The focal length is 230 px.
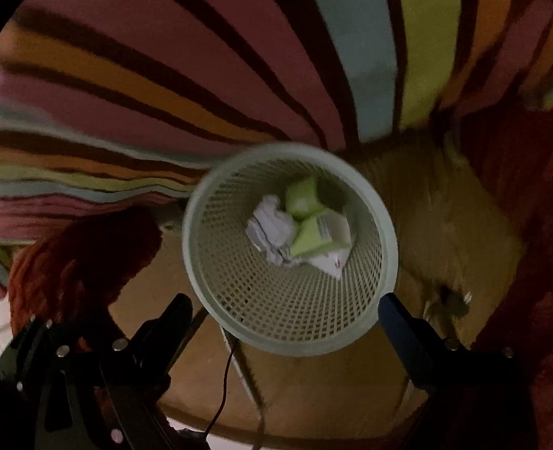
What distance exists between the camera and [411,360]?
0.068 m

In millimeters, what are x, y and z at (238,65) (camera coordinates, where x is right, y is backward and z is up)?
(-19, -92, 76)

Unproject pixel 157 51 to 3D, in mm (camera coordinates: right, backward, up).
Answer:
(-50, -67, 72)

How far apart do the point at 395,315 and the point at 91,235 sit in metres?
0.383

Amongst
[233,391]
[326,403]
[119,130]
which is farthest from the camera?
[233,391]

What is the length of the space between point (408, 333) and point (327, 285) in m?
0.311

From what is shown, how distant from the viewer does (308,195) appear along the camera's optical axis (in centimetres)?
34.5

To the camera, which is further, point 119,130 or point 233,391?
point 233,391

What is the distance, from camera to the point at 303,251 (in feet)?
1.212

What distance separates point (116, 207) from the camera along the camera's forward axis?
27.4cm

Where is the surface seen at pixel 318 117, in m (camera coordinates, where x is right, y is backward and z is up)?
(0.031, -0.163, 0.082)

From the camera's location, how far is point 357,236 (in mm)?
367

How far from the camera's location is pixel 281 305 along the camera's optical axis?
349 millimetres

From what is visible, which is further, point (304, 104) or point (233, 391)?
point (233, 391)

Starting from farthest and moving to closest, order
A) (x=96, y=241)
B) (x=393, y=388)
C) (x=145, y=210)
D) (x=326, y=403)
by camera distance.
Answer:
(x=326, y=403) > (x=393, y=388) > (x=145, y=210) > (x=96, y=241)

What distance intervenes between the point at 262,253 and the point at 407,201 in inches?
11.63

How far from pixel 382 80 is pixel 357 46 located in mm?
40

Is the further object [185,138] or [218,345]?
[218,345]

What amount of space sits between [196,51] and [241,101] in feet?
0.168

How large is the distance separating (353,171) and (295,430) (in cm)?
91.1

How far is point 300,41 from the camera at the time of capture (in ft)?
0.269

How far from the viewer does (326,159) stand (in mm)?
213

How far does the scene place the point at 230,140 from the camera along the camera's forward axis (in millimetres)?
177
